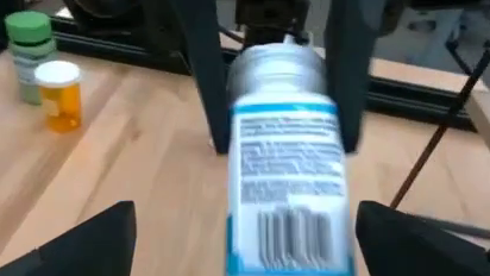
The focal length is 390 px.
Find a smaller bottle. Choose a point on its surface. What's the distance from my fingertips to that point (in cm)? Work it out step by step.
Where the fingertips would meet: at (246, 214), depth ≈ 10.9 cm
Smaller bottle: at (29, 23), depth ≈ 40.6 cm
Ahead = object depth - fingertip depth = 40.6 - 10.9 = 29.7 cm
Right of the fingertips ≈ -20.2 cm
Down from the fingertips ≈ -15.2 cm
Total distance = sqrt(ahead^2 + right^2 + down^2) = sqrt(29.7^2 + (-20.2)^2 + (-15.2)^2) = 39.0 cm
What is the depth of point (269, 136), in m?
0.113
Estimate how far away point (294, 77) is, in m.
0.122
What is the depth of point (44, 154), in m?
0.393
